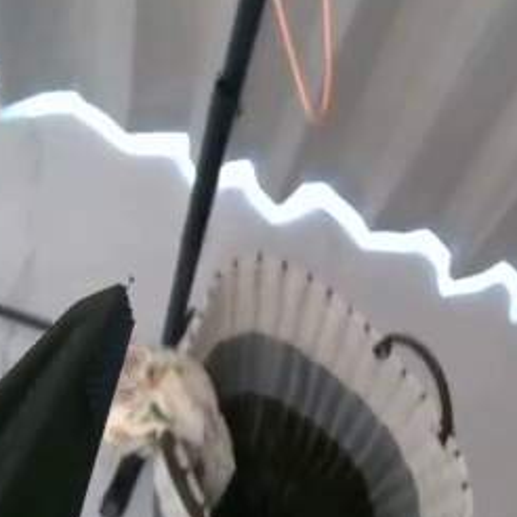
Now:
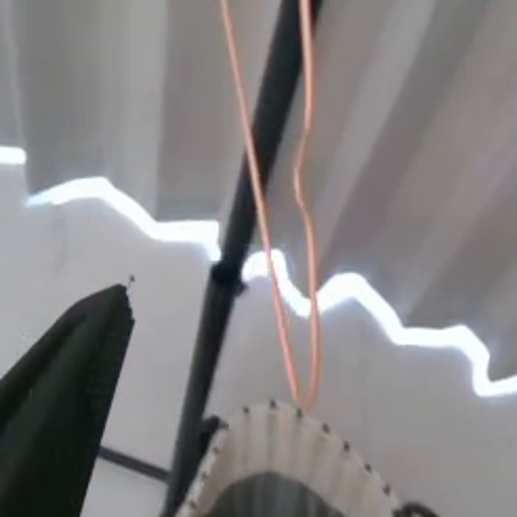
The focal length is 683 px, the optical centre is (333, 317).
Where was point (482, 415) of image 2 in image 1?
[446, 314]
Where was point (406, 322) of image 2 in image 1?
[373, 227]
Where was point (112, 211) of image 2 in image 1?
[85, 126]
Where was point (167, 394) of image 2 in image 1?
[148, 292]
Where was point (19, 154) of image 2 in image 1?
out of view
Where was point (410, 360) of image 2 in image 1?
[377, 264]
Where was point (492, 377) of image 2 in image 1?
[454, 275]
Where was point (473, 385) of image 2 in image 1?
[438, 287]
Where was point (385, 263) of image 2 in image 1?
[351, 173]
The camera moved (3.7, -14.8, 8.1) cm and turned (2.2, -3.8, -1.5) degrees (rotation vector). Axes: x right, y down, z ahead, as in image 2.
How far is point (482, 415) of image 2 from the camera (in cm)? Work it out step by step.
Match in image 1: (446, 314)
Lens distortion: small
With the camera's turn undone = (446, 314) rotated by (-2.2, 3.8, 1.5) degrees = (493, 344)
Disparity in y = 344 - 415 = -71 px
Pixels from centre = 344 - 317 = 27 px
Depth = (focal length * move down - pixels from centre * move ahead) / disparity = (683 * (-14.8) - 27 * 8.1) / (-71) = (-10108.4 - 218.7) / (-71) = -10327.1 / (-71) = 145.5 cm
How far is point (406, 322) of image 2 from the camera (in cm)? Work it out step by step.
Match in image 1: (373, 227)
Lens distortion: small
With the camera's turn undone = (373, 227) rotated by (-2.2, 3.8, 1.5) degrees = (420, 255)
Disparity in y = 255 - 322 = -67 px
Pixels from centre = 255 - 317 = -62 px
Depth = (focal length * move down - pixels from centre * move ahead) / disparity = (683 * (-14.8) - (-62) * 8.1) / (-67) = (-10108.4 - (-502.2)) / (-67) = -9606.2 / (-67) = 143.4 cm
